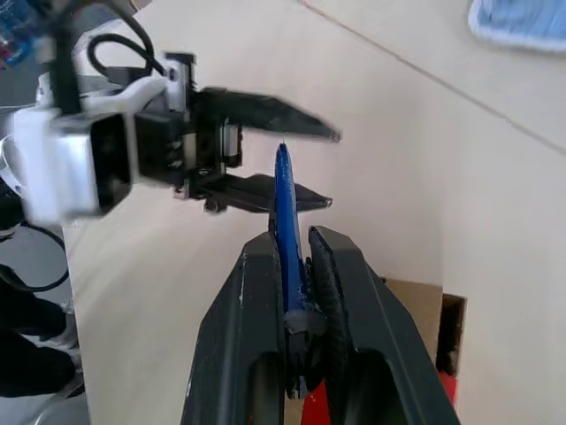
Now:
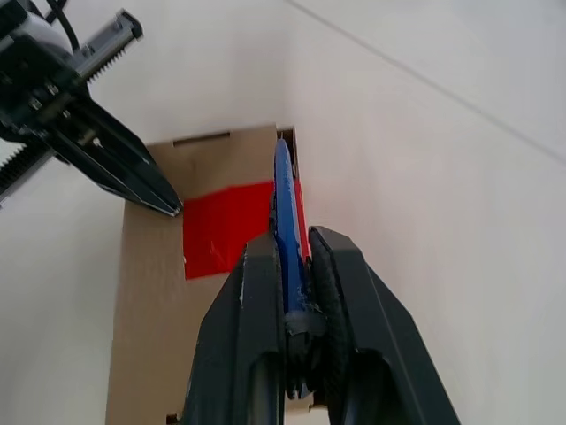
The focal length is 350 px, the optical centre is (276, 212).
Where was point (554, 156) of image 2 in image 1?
out of view
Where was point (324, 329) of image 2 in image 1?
on the gripper
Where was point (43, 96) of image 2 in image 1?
moved
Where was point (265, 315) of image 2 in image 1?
on the gripper
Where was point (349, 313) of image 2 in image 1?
on the gripper
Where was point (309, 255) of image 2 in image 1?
on the gripper
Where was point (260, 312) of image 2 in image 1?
on the gripper
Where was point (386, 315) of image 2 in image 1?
on the gripper
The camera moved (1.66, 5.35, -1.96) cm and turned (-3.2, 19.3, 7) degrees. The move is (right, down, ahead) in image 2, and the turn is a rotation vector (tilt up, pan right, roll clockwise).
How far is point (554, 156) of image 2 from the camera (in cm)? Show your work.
Same point in image 1: out of view, so can't triangulate
Depth by eye ≈ 24.0 cm
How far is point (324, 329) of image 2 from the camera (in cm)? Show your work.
Same point in image 1: it moves with the camera, so can't triangulate
Depth by eye ≈ 6.5 cm
